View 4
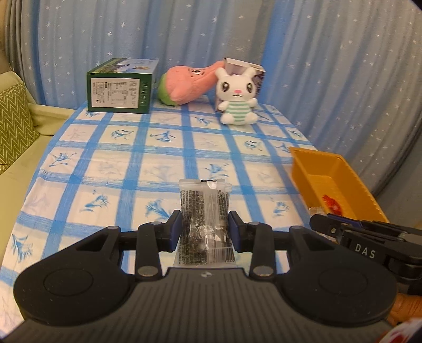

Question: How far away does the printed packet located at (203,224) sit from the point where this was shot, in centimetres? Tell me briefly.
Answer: It's roughly 14 cm from the lens.

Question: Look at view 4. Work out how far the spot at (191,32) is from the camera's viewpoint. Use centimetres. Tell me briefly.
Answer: Roughly 73 cm from the viewpoint.

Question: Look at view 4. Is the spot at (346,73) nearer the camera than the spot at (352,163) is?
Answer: yes

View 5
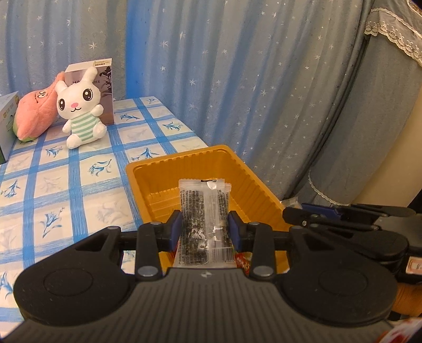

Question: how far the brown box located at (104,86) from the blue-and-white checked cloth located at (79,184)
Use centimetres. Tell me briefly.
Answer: Just about 27 cm.

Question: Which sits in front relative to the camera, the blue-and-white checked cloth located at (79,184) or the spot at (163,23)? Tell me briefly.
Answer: That would be the blue-and-white checked cloth located at (79,184).

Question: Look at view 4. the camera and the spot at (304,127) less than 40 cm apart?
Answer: no

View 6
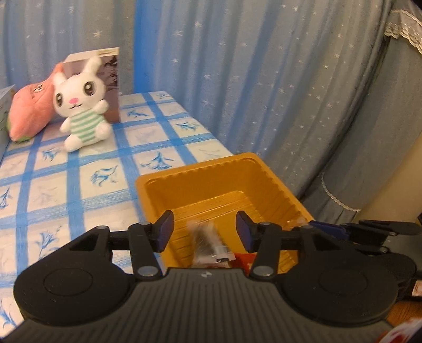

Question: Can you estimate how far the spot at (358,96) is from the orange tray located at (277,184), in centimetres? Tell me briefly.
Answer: roughly 98 cm

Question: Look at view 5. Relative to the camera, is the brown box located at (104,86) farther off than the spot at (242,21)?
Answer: no

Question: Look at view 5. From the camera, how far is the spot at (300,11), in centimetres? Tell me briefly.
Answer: Depth: 60 cm.

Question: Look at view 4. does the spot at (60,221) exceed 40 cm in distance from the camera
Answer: no

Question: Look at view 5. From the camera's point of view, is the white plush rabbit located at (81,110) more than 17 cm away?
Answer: yes

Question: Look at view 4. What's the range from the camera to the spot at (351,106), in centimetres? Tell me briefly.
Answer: About 82 cm from the camera.

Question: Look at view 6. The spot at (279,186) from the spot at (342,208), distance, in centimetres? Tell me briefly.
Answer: Around 99 cm, point to point.

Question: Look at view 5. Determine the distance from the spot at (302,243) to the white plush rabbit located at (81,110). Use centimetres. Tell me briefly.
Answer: That's roughly 50 cm.

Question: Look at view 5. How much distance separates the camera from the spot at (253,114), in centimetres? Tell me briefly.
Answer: About 97 cm from the camera.

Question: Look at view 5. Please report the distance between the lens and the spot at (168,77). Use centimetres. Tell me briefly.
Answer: 72 cm from the camera.

